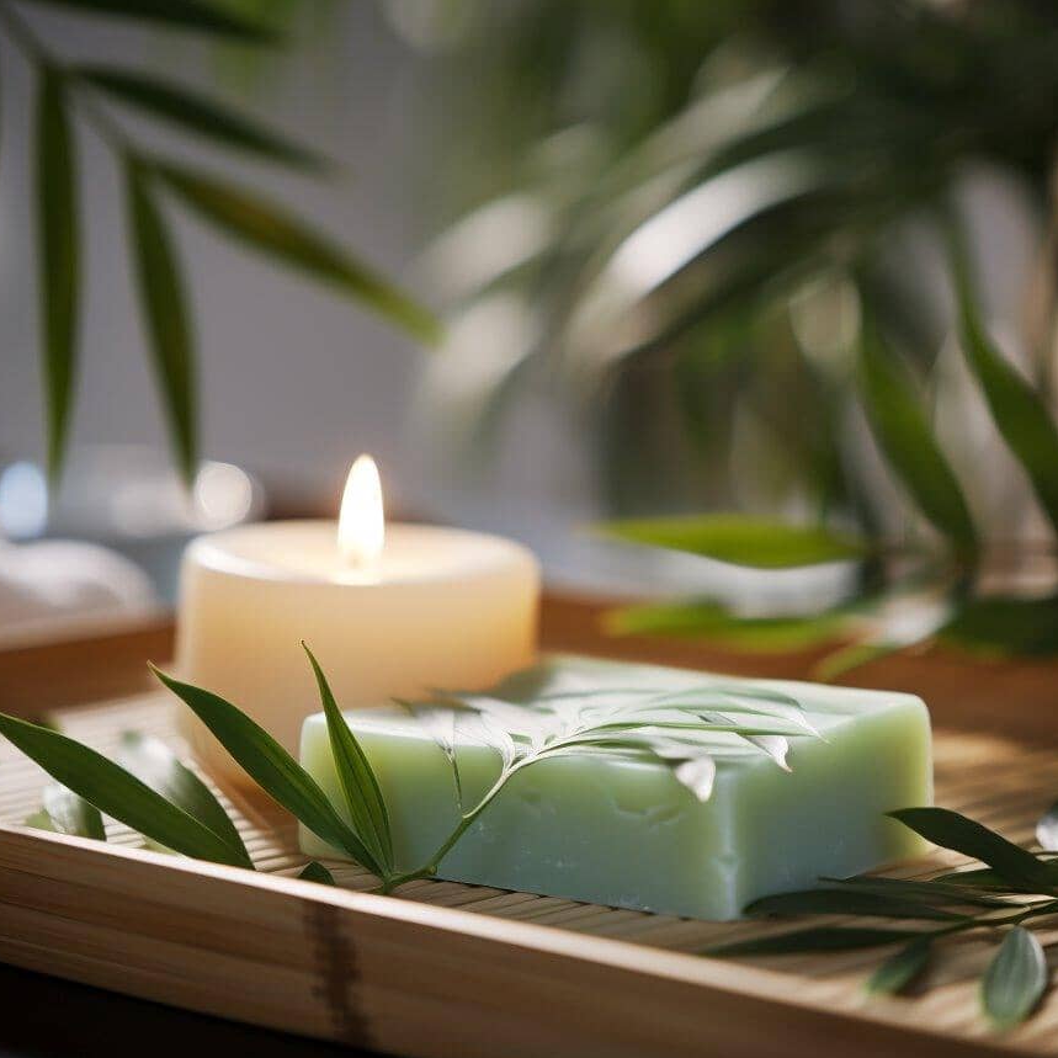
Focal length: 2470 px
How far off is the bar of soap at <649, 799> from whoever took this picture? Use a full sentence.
The bar of soap at <649, 799> appears at a camera distance of 359 millimeters.
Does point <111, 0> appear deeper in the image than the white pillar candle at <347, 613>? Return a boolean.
True
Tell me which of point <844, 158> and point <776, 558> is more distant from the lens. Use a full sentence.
Of point <844, 158> and point <776, 558>, the one sitting further away is point <844, 158>.
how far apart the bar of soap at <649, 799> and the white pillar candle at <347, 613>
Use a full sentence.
Taking depth into account, the bar of soap at <649, 799> and the white pillar candle at <347, 613> are 88 millimeters apart.
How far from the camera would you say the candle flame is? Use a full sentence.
From the lens, the candle flame is about 462 millimeters away.
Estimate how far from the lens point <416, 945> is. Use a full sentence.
The distance between the lens and point <416, 945> is 321 millimeters.
